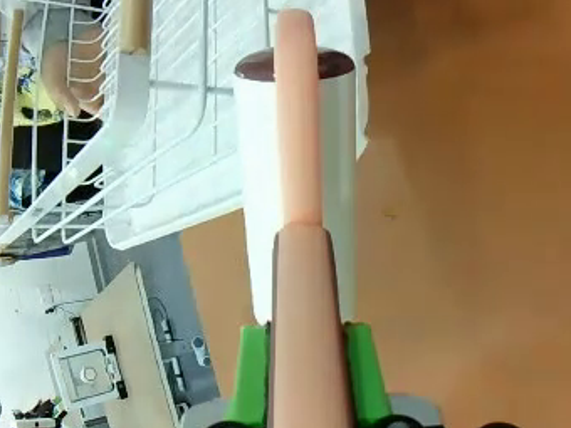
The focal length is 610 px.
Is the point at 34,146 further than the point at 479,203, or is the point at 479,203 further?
the point at 34,146

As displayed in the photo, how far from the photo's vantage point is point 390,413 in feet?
0.37

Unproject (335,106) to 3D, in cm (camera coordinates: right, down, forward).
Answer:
(1.5, -3.2, 18.0)

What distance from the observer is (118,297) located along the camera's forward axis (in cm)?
213.3

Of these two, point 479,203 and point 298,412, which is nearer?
point 298,412

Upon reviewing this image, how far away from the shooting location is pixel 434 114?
52.3cm

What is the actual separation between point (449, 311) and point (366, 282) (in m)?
0.12

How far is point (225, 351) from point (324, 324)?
0.88 m

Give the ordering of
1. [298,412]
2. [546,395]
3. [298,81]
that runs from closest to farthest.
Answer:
1. [298,412]
2. [298,81]
3. [546,395]

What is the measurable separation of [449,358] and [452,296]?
2.40 inches

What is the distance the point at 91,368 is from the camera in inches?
90.48

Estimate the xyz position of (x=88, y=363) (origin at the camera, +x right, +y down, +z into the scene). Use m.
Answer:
(-0.790, 0.591, 2.297)

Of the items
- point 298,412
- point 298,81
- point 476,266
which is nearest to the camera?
point 298,412

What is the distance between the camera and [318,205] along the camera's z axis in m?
0.17

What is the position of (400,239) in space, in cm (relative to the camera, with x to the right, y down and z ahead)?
(11.1, 2.4, 58.4)

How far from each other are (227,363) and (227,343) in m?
0.04

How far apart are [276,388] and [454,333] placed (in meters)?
0.45

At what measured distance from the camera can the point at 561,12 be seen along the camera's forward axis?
39.3 centimetres

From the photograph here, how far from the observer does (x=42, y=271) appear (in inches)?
189.44

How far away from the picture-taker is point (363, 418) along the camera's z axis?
0.11 meters

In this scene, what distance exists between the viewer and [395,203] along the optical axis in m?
0.58

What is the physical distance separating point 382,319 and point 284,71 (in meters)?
0.49
